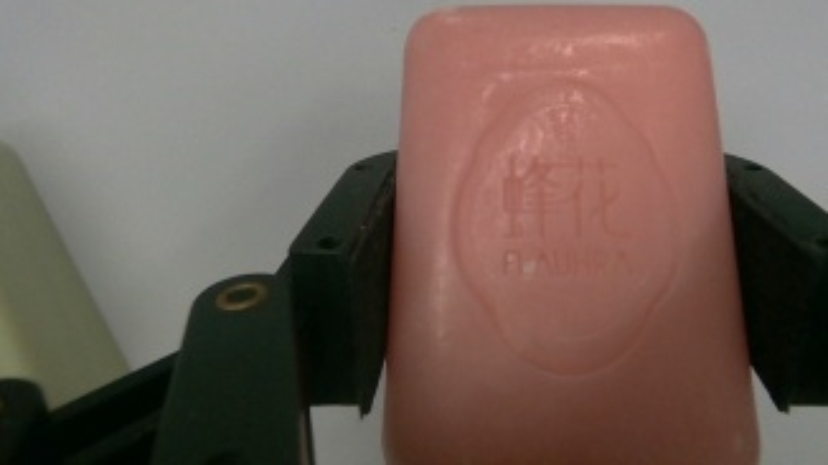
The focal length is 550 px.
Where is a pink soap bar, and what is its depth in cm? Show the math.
Pixel: (570, 349)
Edges: (397, 236), (730, 236)
Span in the image = 730 - 397 = 333 px
Physical span: about 4.9 cm
Depth = focal length * physical span / span in the image = 550 * 4.9 / 333 = 8.1 cm
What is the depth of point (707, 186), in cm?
8.3
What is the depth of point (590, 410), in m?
0.073
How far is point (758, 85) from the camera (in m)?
0.177
